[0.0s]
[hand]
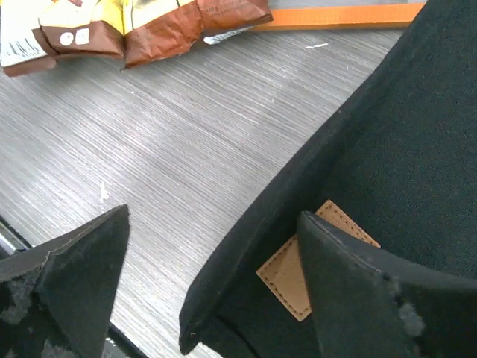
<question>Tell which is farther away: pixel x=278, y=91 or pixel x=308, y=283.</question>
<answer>pixel x=278, y=91</answer>
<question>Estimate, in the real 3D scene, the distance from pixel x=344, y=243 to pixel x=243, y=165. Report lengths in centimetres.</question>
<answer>24.8</answer>
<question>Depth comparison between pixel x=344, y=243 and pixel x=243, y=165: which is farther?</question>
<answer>pixel x=243, y=165</answer>
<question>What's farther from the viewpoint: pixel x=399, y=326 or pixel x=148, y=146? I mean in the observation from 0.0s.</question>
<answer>pixel x=148, y=146</answer>
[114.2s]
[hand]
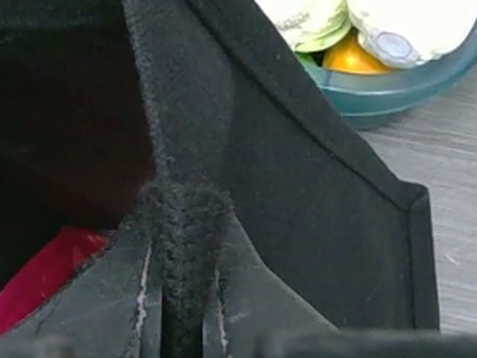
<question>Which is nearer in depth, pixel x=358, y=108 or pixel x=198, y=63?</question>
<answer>pixel x=198, y=63</answer>
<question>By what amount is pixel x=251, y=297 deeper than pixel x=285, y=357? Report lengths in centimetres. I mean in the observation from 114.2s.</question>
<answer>5.9</answer>
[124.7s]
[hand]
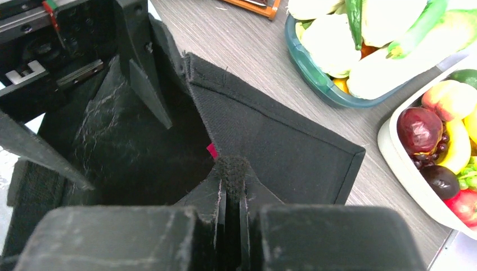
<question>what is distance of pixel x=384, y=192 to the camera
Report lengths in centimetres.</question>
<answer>48.7</answer>
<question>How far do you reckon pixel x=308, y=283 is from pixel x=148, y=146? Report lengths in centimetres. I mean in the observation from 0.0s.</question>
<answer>28.1</answer>
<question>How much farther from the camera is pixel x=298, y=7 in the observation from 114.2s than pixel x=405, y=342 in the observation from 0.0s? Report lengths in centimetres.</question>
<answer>35.2</answer>
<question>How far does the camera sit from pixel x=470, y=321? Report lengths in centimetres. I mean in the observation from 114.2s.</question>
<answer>42.3</answer>
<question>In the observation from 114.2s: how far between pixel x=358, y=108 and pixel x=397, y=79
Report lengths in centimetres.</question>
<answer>2.6</answer>
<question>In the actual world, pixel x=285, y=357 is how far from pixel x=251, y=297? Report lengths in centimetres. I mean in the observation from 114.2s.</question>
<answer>6.0</answer>
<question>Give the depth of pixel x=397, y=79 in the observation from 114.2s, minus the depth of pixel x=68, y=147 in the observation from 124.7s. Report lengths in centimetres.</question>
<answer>14.3</answer>
